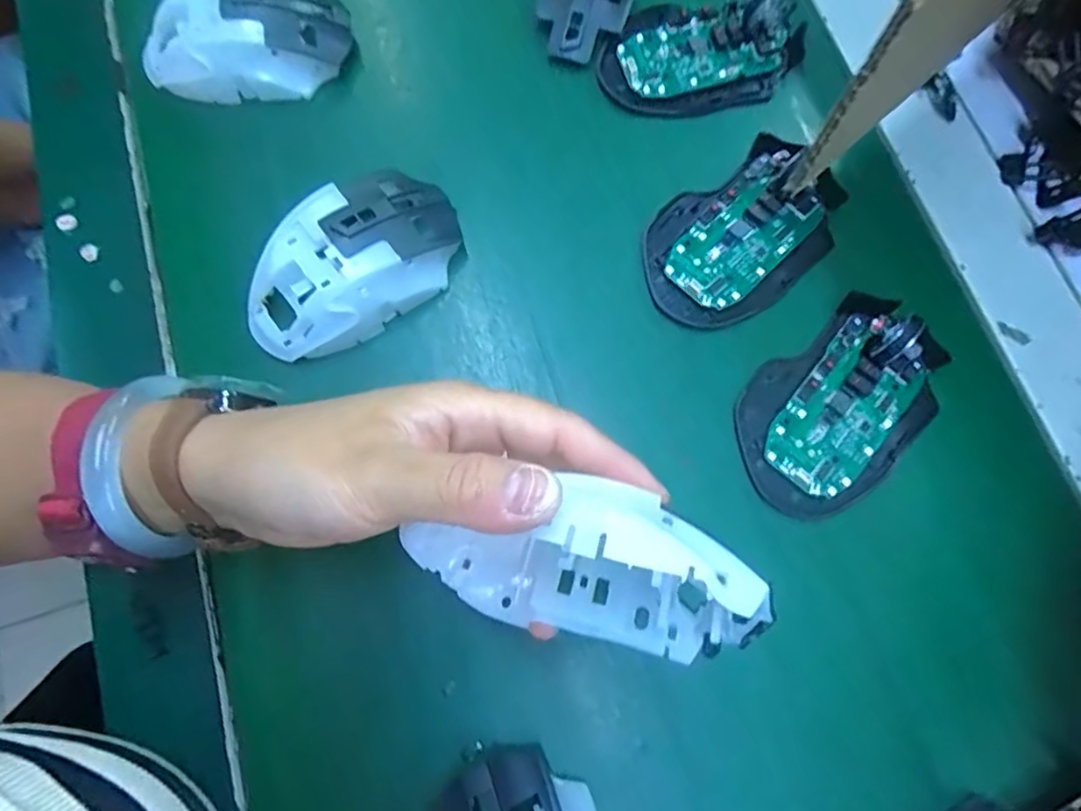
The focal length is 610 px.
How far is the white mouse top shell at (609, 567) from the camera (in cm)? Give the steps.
Edges: (399, 527), (772, 612)
True span ~ 12.4 cm
Span in pixels = sqrt((772 - 399)**2 + (612 - 527)**2) = 383 px
Distance = focal length * true span / span in pixels = 610 * 12.4 / 383 = 19.7 cm
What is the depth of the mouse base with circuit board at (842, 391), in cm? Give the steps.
Edges: (750, 482), (930, 333)
True span ~ 11.1 cm
Span in pixels = sqrt((930 - 750)**2 + (482 - 333)**2) = 234 px
Distance = focal length * true span / span in pixels = 610 * 11.1 / 234 = 28.9 cm
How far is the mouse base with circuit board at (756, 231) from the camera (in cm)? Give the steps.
Edges: (654, 303), (830, 171)
True span ~ 11.4 cm
Span in pixels = sqrt((830 - 654)**2 + (303 - 171)**2) = 220 px
Distance = focal length * true span / span in pixels = 610 * 11.4 / 220 = 31.6 cm
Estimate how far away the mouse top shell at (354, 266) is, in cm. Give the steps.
Edges: (248, 327), (447, 196)
True span ~ 11.7 cm
Span in pixels = sqrt((447 - 248)**2 + (327 - 196)**2) = 238 px
Distance = focal length * true span / span in pixels = 610 * 11.7 / 238 = 30.0 cm
